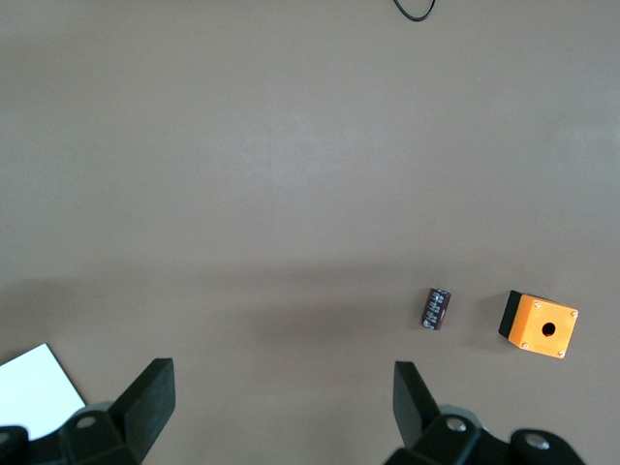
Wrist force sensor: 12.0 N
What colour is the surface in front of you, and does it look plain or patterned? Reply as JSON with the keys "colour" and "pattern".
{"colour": "grey", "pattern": "plain"}

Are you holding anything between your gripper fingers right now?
No, there is nothing between my gripper fingers.

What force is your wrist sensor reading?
12.0 N

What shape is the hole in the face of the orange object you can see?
The hole is round.

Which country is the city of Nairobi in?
Kenya

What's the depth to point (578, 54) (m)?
0.581

